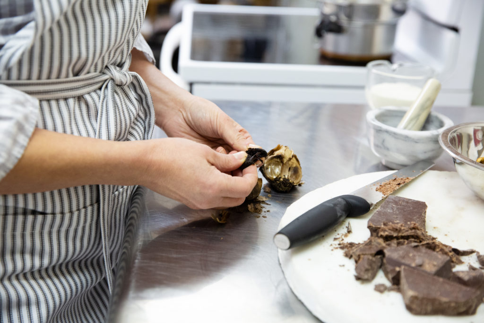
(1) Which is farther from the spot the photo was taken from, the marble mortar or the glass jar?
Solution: The glass jar.
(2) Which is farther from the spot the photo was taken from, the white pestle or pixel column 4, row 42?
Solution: The white pestle.
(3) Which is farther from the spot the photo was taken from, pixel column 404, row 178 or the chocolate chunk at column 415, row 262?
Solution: Pixel column 404, row 178.
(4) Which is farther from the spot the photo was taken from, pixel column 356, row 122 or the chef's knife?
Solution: Pixel column 356, row 122.
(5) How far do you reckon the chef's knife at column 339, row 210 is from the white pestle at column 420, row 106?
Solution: Approx. 31.2 centimeters.
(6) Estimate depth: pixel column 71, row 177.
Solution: Approx. 85.1 centimeters.
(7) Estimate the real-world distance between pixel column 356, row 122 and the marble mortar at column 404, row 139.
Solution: Approx. 27.3 centimeters.
